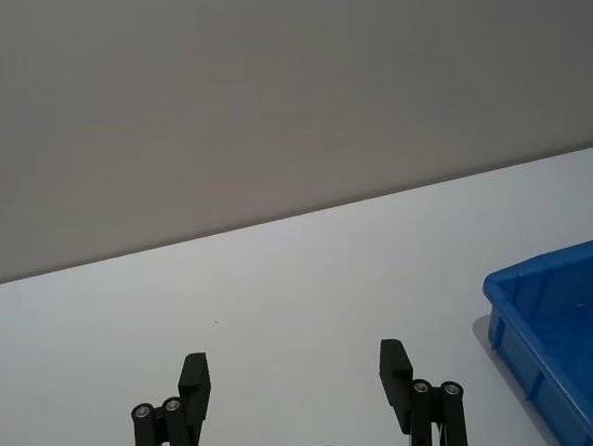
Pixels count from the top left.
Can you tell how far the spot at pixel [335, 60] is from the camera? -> It's roughly 42.6 cm from the lens.
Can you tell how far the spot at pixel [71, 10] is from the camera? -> It's roughly 35.4 cm from the lens.
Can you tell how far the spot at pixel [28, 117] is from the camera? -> It's roughly 40.5 cm from the lens.
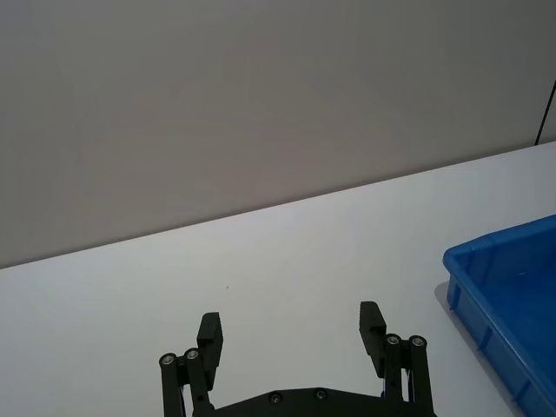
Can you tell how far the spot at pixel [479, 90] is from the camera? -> It's roughly 46.8 cm from the lens.
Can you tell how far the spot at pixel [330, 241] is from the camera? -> It's roughly 46.2 cm from the lens.
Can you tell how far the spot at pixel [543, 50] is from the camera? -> It's roughly 44.5 cm from the lens.
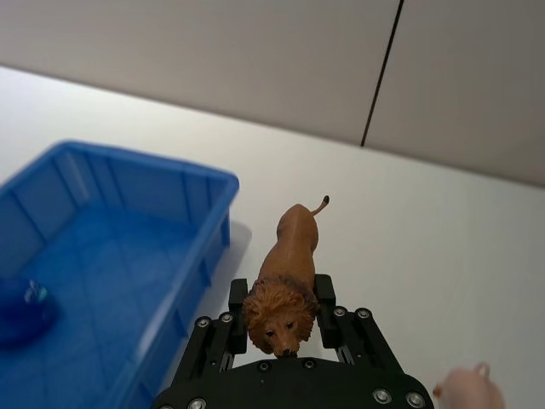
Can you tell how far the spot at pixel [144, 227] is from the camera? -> It's roughly 33.0 cm from the lens.
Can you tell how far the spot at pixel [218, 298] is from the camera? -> It's roughly 28.3 cm from the lens.
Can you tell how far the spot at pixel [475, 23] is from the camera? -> It's roughly 33.5 cm from the lens.
